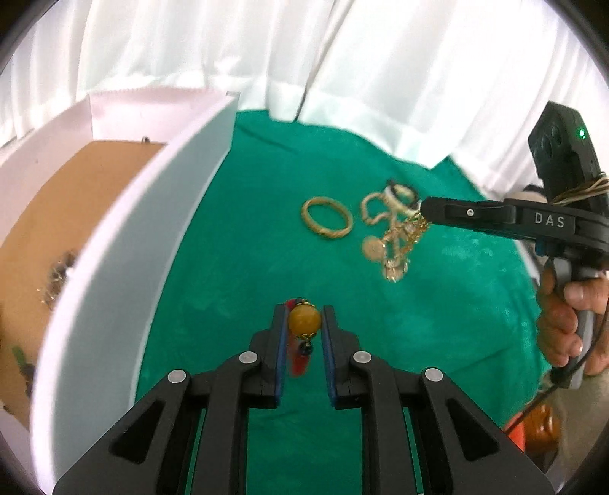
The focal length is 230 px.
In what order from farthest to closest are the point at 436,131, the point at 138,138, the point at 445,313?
the point at 436,131 → the point at 138,138 → the point at 445,313

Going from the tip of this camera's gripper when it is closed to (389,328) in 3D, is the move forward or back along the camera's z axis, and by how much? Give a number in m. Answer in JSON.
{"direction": "forward", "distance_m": 0.087}

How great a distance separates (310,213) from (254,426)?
244mm

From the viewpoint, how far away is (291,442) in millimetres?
129

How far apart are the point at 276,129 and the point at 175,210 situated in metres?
0.343

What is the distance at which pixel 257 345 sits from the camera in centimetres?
8.7

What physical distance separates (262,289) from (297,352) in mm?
97

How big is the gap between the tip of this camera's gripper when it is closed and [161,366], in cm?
11.8

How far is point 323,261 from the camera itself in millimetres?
251

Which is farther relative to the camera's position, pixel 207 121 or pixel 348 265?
pixel 348 265

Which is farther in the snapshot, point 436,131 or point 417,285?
point 436,131

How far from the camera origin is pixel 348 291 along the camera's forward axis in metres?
0.234

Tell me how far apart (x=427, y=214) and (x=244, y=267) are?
166mm

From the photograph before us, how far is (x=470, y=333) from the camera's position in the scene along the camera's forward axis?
0.239 m

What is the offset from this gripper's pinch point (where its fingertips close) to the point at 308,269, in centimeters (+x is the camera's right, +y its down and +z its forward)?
(0.6, -1.9, 10.9)

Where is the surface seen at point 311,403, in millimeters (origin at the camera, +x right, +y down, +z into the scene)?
(7, 114, 154)

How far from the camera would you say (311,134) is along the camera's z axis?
0.463 m

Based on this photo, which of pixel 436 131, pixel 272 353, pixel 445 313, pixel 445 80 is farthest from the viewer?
pixel 436 131

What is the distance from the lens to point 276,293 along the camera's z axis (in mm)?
212

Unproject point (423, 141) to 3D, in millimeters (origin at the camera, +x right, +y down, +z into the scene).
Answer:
(319, -298, 511)

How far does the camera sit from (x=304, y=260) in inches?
9.65

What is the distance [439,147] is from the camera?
1.731ft

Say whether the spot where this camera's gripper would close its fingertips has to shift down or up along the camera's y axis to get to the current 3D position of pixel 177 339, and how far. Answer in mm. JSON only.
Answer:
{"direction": "down", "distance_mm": 33}

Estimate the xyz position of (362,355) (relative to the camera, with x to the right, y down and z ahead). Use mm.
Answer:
(22, 37, 78)

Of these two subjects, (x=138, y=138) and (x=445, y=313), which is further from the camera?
(x=138, y=138)

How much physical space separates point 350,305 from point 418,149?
52.0cm
